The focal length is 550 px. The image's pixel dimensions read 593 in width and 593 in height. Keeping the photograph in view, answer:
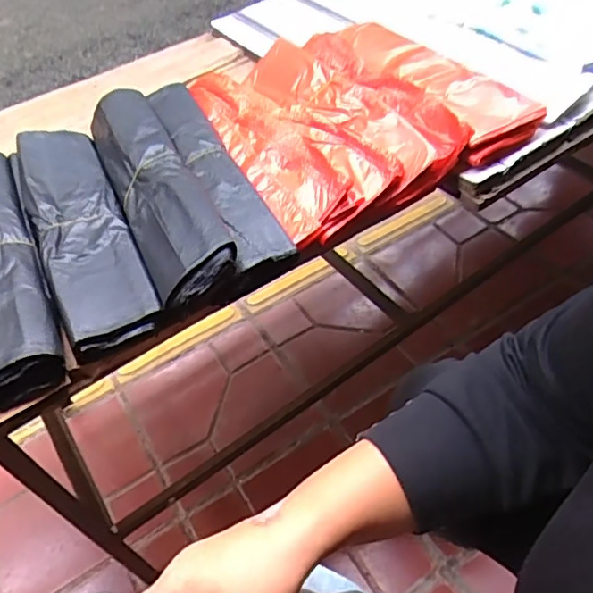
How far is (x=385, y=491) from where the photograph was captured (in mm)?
372

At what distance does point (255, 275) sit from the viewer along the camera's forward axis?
0.514 metres

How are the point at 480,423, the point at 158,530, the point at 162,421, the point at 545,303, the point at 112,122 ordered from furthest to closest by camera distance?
the point at 545,303
the point at 162,421
the point at 158,530
the point at 112,122
the point at 480,423

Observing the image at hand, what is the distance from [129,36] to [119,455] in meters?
1.880

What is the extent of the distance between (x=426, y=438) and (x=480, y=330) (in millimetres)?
867

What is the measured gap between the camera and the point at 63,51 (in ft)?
7.172

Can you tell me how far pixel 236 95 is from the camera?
0.692 m

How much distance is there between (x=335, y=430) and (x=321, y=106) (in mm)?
613

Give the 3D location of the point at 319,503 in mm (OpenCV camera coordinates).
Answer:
(15, 137, 365)

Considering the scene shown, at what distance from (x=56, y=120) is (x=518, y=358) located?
70.3 cm

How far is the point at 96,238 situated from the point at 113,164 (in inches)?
4.24

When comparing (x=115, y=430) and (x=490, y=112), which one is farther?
(x=115, y=430)

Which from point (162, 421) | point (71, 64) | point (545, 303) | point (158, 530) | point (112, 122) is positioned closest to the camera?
point (112, 122)

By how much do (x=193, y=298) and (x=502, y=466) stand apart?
27.9 cm

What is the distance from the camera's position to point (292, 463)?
3.346 ft

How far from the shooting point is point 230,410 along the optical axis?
1.068 meters

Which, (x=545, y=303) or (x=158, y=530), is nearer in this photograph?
(x=158, y=530)

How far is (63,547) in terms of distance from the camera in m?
0.935

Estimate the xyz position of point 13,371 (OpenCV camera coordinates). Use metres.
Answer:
(-0.231, 0.062, 0.451)

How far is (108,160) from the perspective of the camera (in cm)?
63.1

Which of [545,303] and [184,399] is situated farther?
[545,303]

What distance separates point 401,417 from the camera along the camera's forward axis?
42.3cm

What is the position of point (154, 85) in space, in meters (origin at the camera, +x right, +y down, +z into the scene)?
(-0.218, -0.323, 0.846)
